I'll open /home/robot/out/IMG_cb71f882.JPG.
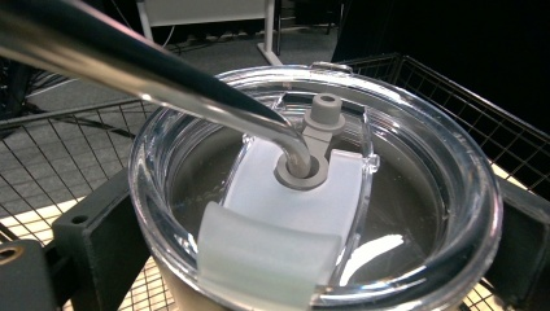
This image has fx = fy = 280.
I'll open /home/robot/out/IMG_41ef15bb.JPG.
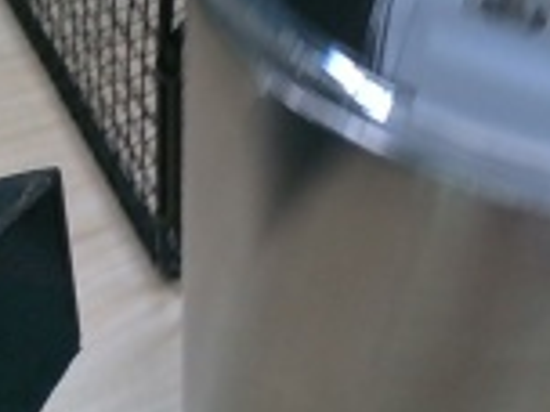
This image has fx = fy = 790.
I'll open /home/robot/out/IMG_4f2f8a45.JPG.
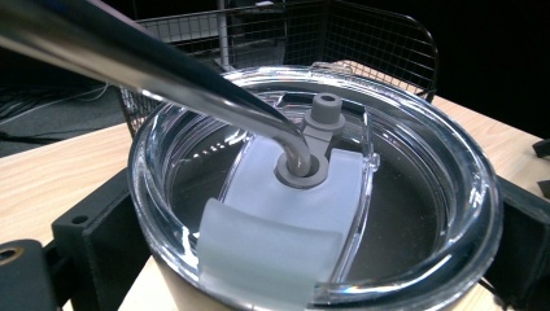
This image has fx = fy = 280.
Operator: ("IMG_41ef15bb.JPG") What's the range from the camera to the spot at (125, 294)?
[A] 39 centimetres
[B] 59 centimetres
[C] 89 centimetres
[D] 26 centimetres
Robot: D
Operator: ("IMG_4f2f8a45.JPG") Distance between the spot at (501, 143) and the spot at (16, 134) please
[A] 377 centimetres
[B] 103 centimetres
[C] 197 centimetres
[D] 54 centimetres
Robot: C
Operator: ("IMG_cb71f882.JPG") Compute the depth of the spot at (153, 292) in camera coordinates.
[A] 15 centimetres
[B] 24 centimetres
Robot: B
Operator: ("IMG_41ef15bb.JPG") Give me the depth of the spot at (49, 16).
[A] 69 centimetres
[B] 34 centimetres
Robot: B
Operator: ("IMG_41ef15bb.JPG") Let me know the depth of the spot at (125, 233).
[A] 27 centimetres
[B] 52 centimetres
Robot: A
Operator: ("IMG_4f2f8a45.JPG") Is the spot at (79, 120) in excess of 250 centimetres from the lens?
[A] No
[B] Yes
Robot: A
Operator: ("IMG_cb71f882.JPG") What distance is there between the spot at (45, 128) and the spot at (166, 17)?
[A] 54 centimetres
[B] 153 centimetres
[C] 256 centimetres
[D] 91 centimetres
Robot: D
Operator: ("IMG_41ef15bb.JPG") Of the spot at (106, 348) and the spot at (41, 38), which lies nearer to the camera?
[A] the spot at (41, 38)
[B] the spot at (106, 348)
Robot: B
